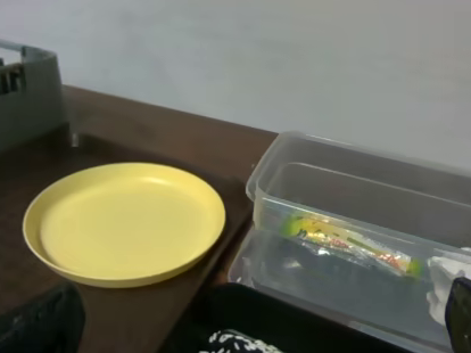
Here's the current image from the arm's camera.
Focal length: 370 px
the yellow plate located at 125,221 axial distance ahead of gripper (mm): 250
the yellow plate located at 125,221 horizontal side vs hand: left
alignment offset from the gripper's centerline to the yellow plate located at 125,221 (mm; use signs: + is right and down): -135, 124
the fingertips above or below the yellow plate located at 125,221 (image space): below
